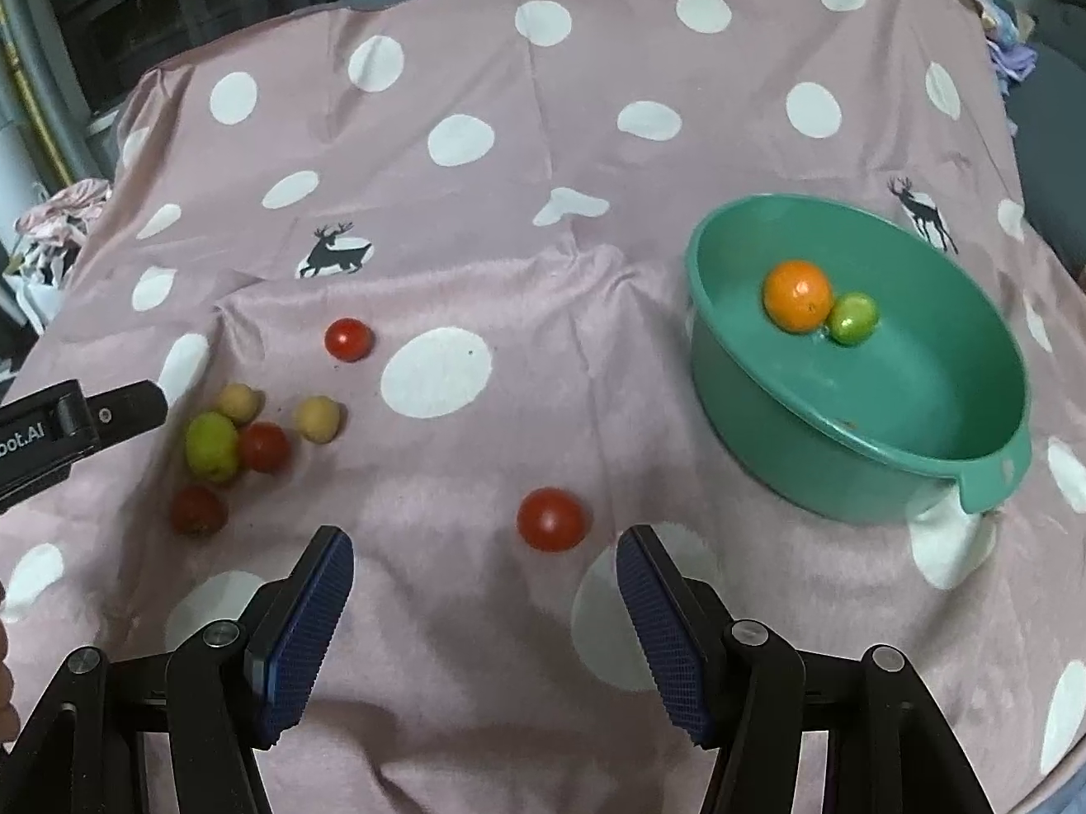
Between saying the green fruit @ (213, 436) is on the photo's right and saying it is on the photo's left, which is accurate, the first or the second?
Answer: the second
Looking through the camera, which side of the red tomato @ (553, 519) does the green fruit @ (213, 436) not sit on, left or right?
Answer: right
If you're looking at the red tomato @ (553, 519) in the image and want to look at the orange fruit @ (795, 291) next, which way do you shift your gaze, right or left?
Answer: right
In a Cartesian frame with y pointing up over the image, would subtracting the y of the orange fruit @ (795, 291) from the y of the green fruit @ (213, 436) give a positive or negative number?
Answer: negative
